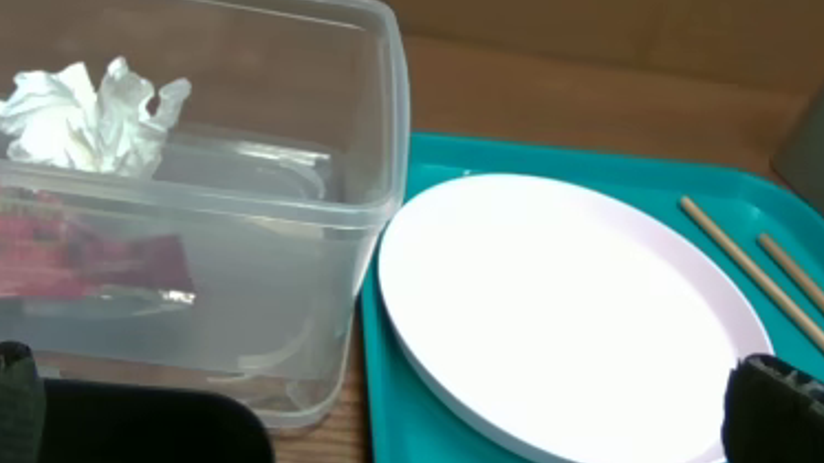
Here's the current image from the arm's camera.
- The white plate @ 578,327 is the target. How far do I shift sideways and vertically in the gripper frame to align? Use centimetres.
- right by 9.0 cm / down by 16.0 cm
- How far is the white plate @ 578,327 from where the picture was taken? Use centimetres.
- 33.9 cm
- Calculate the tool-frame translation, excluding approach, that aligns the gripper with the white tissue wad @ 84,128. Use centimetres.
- left by 14.0 cm / down by 7.3 cm
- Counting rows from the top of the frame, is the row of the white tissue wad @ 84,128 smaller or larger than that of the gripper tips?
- smaller
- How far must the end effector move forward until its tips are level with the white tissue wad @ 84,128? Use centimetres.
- 22.6 cm
